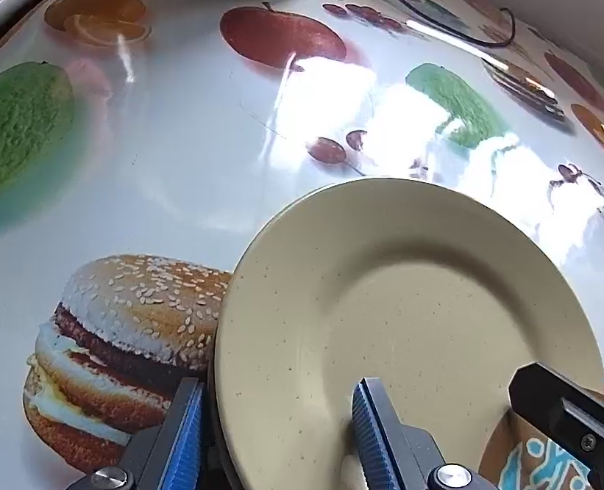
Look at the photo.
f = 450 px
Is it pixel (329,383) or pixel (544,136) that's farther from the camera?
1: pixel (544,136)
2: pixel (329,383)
1
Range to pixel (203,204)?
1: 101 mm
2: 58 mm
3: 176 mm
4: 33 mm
3
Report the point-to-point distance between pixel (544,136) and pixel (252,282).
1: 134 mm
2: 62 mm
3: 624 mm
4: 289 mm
4
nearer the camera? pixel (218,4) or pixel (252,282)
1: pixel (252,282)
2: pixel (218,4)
1
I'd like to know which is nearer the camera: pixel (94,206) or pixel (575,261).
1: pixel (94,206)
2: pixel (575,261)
1
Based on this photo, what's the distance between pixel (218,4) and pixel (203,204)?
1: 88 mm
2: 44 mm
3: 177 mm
3
